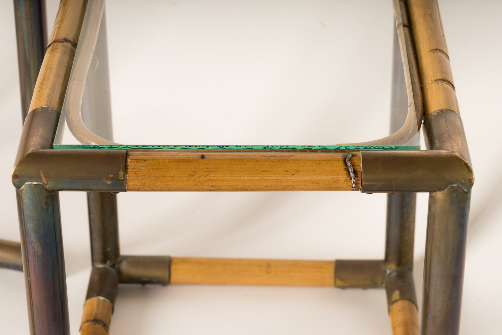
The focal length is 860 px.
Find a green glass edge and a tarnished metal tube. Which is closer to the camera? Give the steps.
Green glass edge: pixel (251, 146), depth ≈ 65.5 cm
Tarnished metal tube: pixel (400, 231), depth ≈ 92.3 cm
Depths: 65.5 < 92.3
Answer: green glass edge
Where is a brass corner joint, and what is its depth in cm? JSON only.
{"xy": [72, 170], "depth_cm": 63.2}
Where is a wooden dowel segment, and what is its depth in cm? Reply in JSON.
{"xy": [240, 170], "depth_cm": 63.5}
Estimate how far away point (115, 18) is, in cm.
77.4
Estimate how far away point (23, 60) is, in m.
0.876
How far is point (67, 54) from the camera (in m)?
0.702
